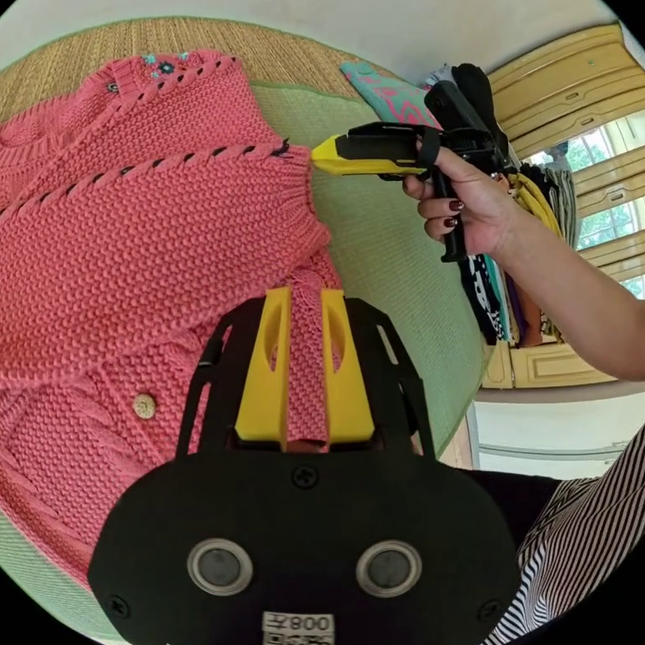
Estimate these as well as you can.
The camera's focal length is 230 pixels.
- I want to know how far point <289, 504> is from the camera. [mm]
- 45 mm.
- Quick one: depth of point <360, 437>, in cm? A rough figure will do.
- Roughly 7 cm.
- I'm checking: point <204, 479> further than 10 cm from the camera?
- Nope
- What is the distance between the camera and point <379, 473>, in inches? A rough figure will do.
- Looks like 2 in.
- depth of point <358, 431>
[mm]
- It's about 67 mm away.
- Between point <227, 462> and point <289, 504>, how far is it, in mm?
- It comes to 19 mm.
